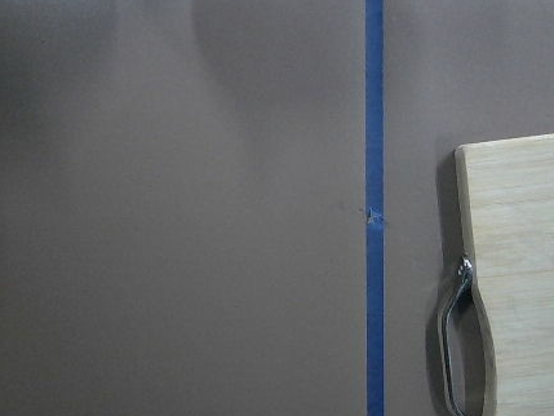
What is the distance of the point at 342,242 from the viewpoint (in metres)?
0.33

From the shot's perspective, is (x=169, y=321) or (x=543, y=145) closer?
(x=543, y=145)

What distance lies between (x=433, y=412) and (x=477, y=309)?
0.212 feet

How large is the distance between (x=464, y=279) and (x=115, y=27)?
0.770 feet

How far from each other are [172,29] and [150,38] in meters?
0.01

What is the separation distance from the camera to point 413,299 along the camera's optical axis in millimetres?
335

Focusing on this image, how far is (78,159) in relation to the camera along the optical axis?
0.33 metres

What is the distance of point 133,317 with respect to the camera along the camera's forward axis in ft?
1.11

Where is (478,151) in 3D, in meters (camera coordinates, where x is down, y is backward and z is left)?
(-0.030, -0.317, -0.107)

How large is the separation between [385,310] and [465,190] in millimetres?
80

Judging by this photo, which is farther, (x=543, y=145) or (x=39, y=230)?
(x=39, y=230)

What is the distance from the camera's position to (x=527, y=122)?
1.076ft

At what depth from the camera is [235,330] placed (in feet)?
1.11

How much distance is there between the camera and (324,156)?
1.089 ft

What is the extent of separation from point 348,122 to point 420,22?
2.63 inches

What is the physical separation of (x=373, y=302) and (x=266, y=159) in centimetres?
10.0

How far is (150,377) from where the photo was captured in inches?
13.35

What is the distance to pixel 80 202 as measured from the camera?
335mm

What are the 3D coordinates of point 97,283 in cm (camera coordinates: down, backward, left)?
(4.2, -33.7, 10.0)

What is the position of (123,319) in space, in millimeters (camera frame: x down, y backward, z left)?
(63, -338, 86)
